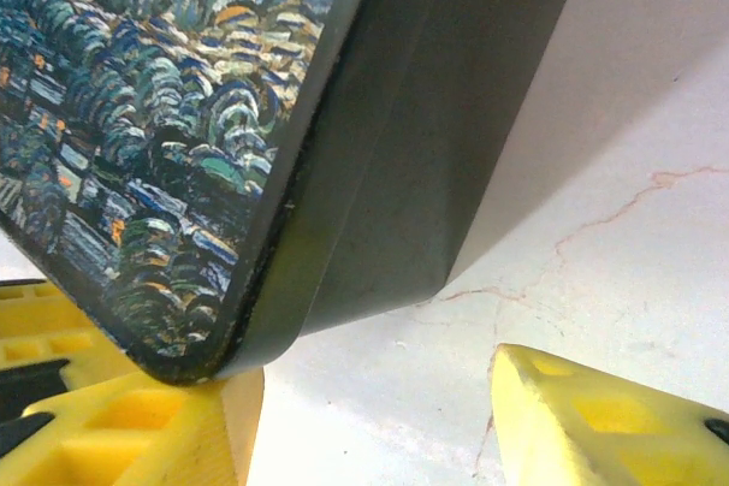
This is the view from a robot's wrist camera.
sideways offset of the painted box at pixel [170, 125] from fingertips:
left 3 cm
